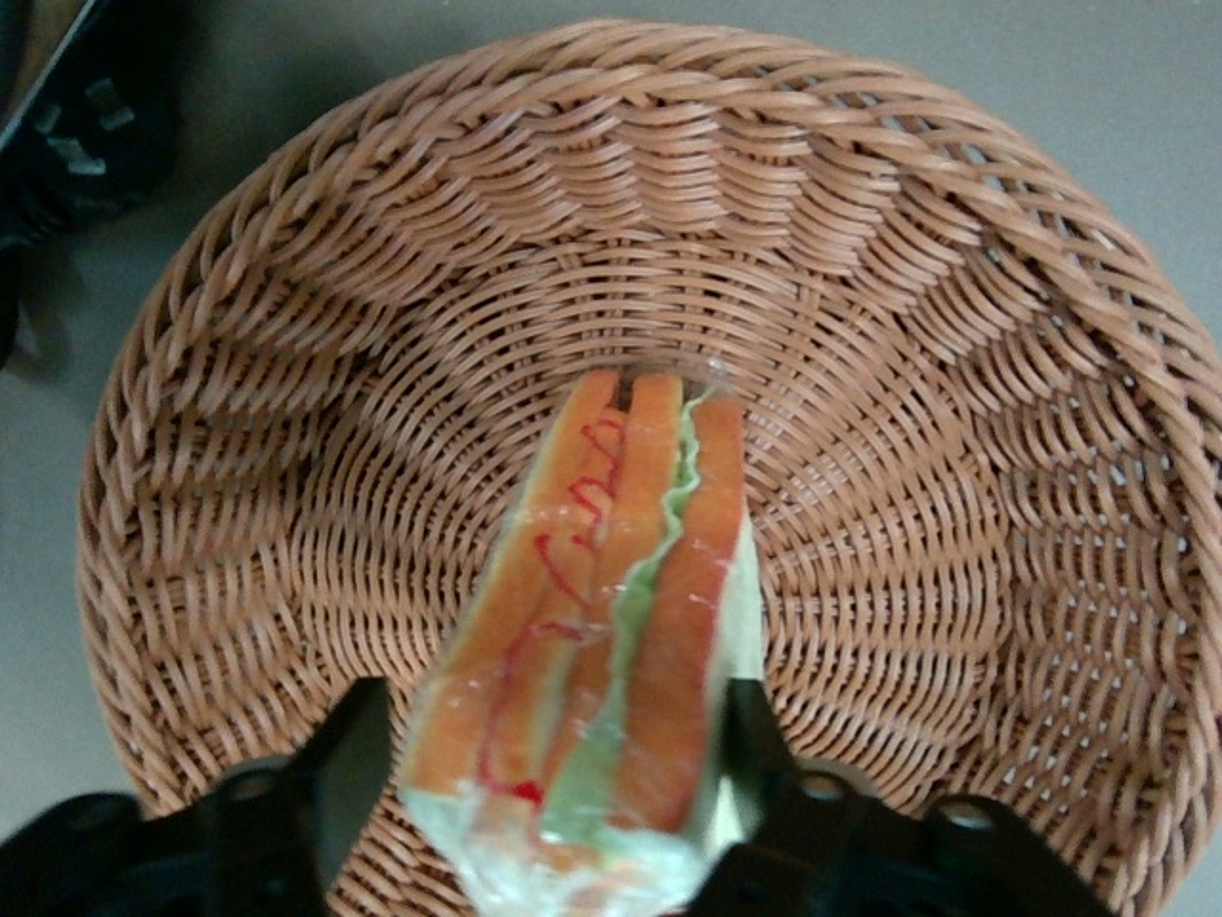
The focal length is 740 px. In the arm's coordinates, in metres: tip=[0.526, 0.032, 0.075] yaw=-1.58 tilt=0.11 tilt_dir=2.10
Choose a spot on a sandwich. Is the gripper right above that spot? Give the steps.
Sandwich: pixel (602, 660)
Where the gripper would land: (561, 705)
Gap right in the image ≈ 0.012 m
Gap up in the image ≈ 0.021 m
Image right, in the arm's axes = (cos(yaw), sin(yaw)) = (cos(-1.58), sin(-1.58)) = (-0.009, -1.000)
Image up, in the arm's axes = (-sin(yaw), cos(yaw)) = (1.000, -0.009)
Move = gap right * image right + gap up * image up = 0.012 * (-0.009, -1.000) + 0.021 * (1.000, -0.009) = (0.021, -0.012) m
New position = tip + move = (0.526, 0.032) + (0.021, -0.012) = (0.547, 0.020) m
Distance to move = sqrt(0.021^2 + (-0.012)^2) = 0.024 m
Lined up (within 0.02 m)? 0.024 >= 0.02, so no
